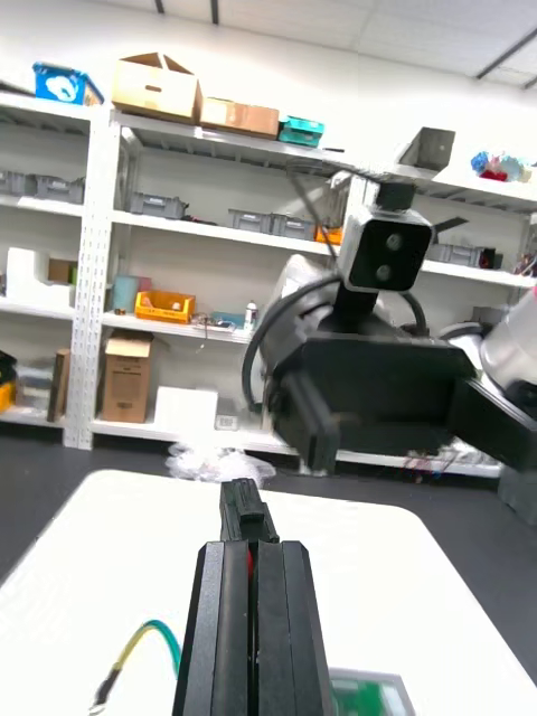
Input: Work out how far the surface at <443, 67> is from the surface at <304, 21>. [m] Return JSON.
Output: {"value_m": 0.98}
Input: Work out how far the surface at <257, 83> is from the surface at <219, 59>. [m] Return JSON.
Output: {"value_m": 0.27}
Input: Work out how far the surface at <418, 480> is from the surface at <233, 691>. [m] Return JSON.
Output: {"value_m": 3.12}
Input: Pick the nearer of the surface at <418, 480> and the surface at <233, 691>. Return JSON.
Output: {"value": "surface at <233, 691>"}
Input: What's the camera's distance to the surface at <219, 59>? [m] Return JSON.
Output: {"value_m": 2.71}
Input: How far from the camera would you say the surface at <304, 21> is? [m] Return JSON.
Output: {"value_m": 2.58}
